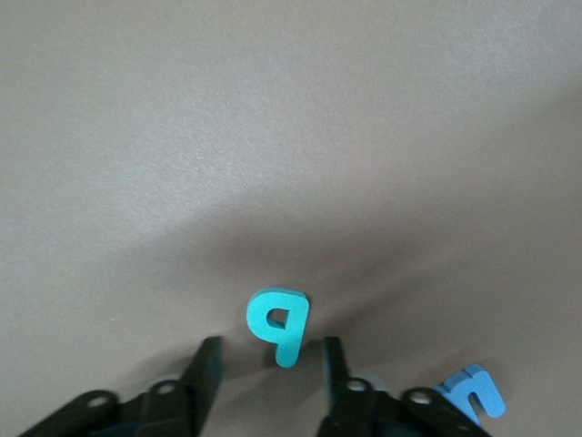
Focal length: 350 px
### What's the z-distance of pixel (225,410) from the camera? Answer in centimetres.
It's about 15.7 centimetres away.

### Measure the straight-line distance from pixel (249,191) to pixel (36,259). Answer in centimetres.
My estimate is 9.4 centimetres.

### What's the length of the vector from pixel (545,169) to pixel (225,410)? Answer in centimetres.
roughly 18.5 centimetres

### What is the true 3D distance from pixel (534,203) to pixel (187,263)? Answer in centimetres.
16.2 centimetres or so.

